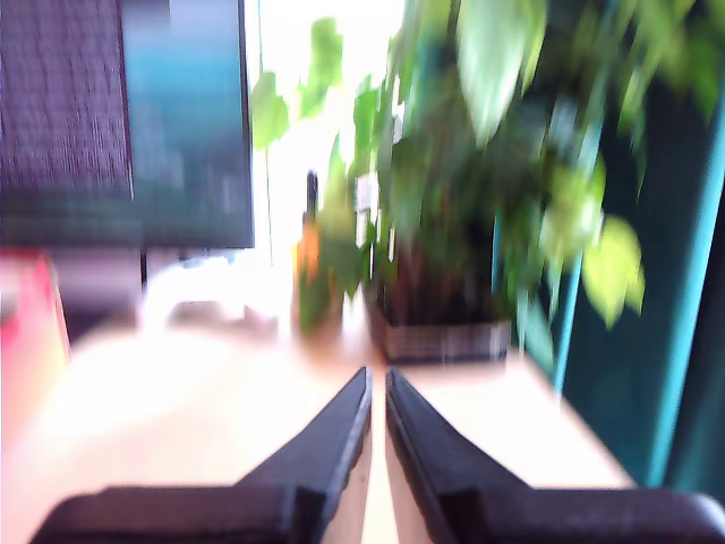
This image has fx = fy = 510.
I need the actual distance from the spot at pixel 428,88 to the spot at pixel 53,81, not the on-screen one. Measure in centimetres. Round it.
Answer: 31 cm.
Could you tell me how far apart the spot at pixel 128,86 and the spot at pixel 470,145 really are in centimetres? Round it.
Answer: 29 cm.
Q: distance between the spot at pixel 213,134 and the spot at pixel 387,197 in centimetres? Round it.
Answer: 16 cm.
If I'm looking through this camera, how far away is the spot at pixel 428,88 in centimetres? Round it.
Answer: 42 cm.
